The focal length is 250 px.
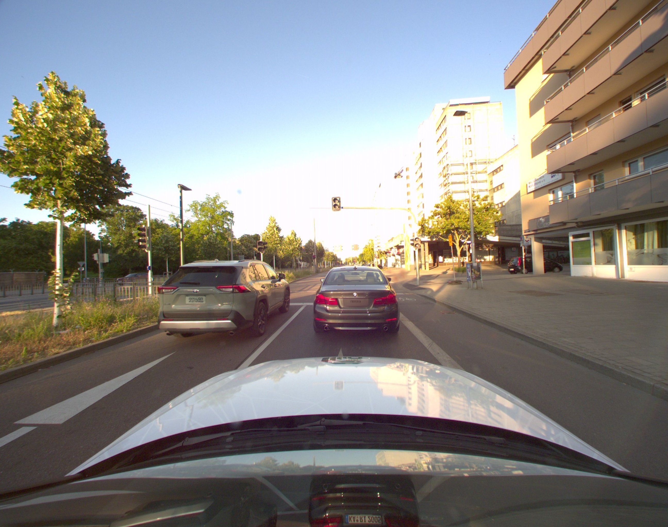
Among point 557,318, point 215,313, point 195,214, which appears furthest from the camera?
point 195,214

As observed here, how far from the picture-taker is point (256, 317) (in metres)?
5.08

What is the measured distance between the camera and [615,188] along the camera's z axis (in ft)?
33.9

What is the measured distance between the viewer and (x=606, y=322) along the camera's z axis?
16.6ft

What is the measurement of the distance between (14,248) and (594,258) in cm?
5720

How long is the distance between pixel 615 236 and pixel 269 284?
16.4 meters

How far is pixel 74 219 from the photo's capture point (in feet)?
21.7

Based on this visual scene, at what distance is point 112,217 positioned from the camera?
23.5ft

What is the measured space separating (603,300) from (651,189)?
18.7 ft

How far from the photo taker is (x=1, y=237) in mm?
43292

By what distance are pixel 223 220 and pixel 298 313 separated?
226ft

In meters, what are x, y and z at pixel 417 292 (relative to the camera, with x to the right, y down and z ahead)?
(4.00, 1.51, 12.63)

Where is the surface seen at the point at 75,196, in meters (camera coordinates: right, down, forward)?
(-6.22, -1.52, 5.92)

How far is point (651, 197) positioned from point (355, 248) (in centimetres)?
6625

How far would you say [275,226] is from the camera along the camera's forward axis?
26.2 m

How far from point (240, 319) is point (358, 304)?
2.20 metres

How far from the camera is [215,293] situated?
4.53 m

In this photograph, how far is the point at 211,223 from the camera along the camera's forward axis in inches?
2599

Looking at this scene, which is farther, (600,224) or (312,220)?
(312,220)

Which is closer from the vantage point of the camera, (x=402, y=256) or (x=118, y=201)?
(x=118, y=201)

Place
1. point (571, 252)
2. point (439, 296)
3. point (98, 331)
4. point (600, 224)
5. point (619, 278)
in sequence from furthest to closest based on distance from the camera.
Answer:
1. point (571, 252)
2. point (600, 224)
3. point (619, 278)
4. point (439, 296)
5. point (98, 331)

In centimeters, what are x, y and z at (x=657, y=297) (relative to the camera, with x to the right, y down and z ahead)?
(904, 98, 707)
